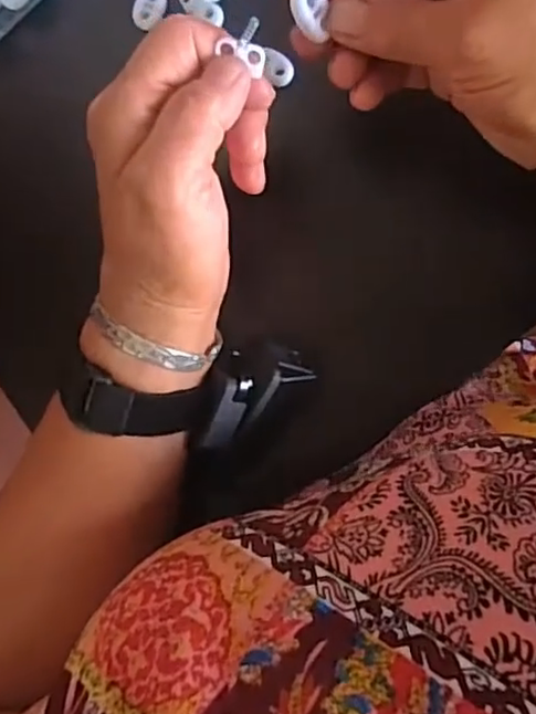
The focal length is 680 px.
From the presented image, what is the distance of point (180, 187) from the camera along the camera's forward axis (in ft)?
0.755

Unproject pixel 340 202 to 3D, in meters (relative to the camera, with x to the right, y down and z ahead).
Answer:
(0.044, -0.093, 0.397)

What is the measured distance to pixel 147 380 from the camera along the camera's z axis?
274 millimetres

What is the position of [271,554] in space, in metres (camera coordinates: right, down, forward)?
(0.002, 0.065, 0.238)

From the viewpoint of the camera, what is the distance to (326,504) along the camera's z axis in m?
0.251

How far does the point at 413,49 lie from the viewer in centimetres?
23.1

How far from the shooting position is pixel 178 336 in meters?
0.273

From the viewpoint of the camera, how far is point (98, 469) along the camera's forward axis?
29.4 centimetres

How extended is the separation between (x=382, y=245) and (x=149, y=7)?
18.3cm

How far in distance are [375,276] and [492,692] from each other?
269mm

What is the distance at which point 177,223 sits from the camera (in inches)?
9.19

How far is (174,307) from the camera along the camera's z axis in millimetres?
262

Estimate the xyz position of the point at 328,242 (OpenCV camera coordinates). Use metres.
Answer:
(0.038, -0.070, 0.406)

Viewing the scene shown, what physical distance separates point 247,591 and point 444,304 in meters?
0.235

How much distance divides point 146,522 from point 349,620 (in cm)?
12.5

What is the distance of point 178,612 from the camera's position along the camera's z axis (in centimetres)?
23.1

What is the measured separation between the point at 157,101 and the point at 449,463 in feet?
0.537
